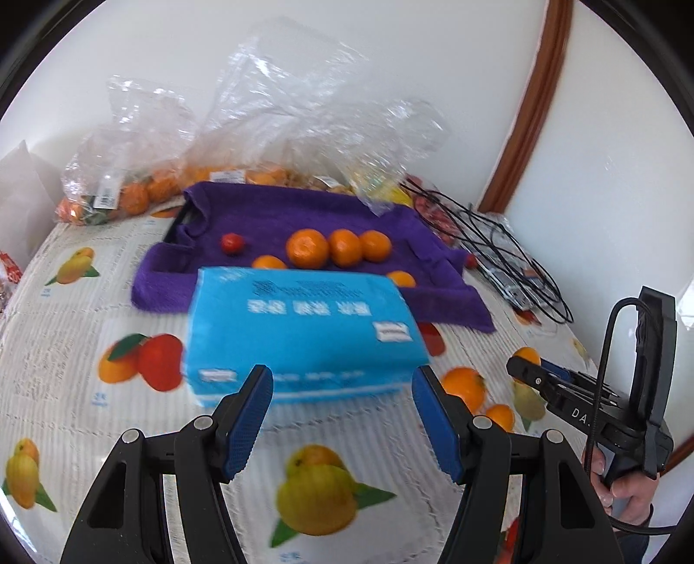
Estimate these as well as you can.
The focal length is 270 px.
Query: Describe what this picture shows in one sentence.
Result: A table with a fruit-patterned cover holds a blue pack, a purple cloth with oranges on it and clear plastic bags of fruit, with black gripper jaws in the foreground and a hand holding another gripper at the right.
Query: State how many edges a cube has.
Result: Twelve edges
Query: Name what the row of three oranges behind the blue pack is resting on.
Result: A purple cloth
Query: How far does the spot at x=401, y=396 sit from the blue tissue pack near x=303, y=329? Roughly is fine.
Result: 11 cm
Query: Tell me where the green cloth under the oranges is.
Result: The cloth under the oranges is purple, not green, and it lies behind the blue pack.
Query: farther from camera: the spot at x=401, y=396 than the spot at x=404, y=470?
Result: yes
